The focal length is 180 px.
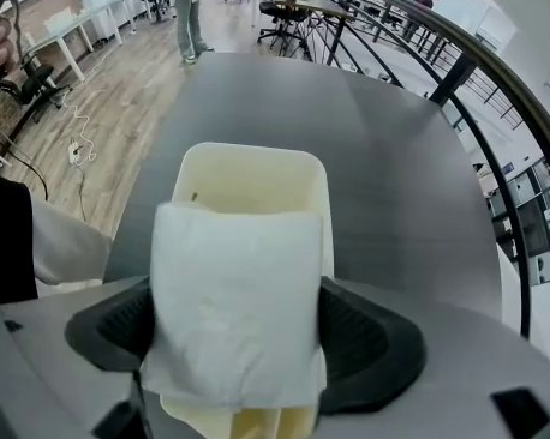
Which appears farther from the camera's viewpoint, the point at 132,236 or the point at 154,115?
the point at 154,115

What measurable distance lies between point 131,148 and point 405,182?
5.359 feet

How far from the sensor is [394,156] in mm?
338

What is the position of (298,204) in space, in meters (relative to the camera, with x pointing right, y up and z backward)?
(0.027, 0.017, -0.215)

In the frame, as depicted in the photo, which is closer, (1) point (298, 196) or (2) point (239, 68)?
(1) point (298, 196)

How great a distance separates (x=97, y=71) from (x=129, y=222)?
3229 mm

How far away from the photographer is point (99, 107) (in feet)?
3.68

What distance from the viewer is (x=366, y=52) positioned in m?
2.18

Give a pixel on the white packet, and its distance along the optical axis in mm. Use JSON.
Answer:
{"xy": [234, 299], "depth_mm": 63}

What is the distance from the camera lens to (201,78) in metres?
0.31

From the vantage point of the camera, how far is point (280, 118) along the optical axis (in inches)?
12.17

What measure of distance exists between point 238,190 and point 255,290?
0.490 ft

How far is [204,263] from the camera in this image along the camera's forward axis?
0.06m

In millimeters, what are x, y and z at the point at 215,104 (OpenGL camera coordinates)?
(-108, 220, -293)

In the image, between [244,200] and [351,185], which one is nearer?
[244,200]

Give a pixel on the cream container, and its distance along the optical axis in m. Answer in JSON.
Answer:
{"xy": [250, 175], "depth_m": 0.180}

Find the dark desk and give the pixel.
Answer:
[417,178]

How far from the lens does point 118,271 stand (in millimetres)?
181

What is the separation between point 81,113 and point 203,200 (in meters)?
2.41

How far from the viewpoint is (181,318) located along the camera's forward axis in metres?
0.06
